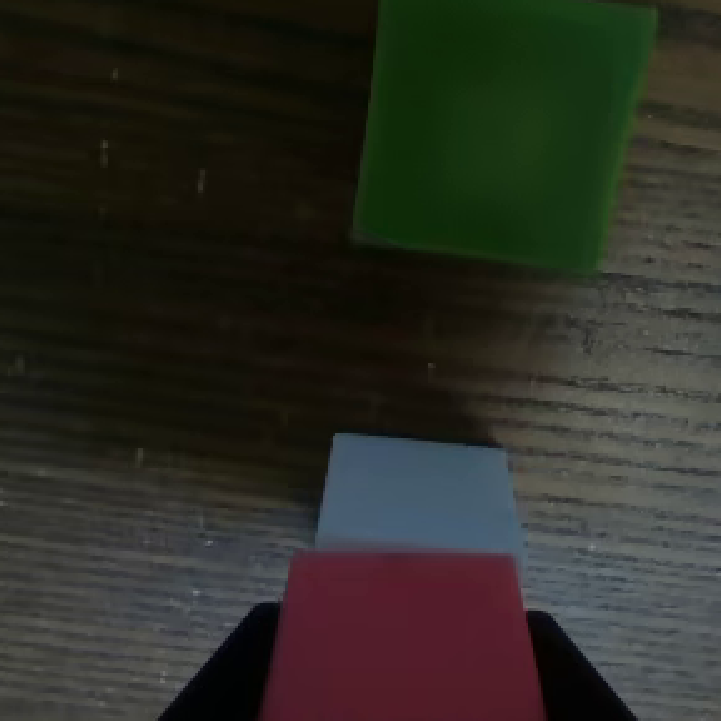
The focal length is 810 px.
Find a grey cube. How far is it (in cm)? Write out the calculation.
Pixel: (421, 491)
Edge pixels: (324, 489), (514, 503)
Apparent size = √((514 − 324)² + (503 − 489)²) = 191 px
Real size ≈ 2.5 cm
Distance from the camera = focal length × real size ÷ apparent size = 810 × 2.5 ÷ 191 = 10.6 cm
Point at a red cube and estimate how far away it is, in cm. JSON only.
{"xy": [396, 684], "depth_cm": 7.4}
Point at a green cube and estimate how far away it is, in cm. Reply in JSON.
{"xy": [501, 113], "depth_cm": 7.7}
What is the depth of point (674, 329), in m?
0.114
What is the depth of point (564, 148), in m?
0.078
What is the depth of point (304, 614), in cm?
8.3
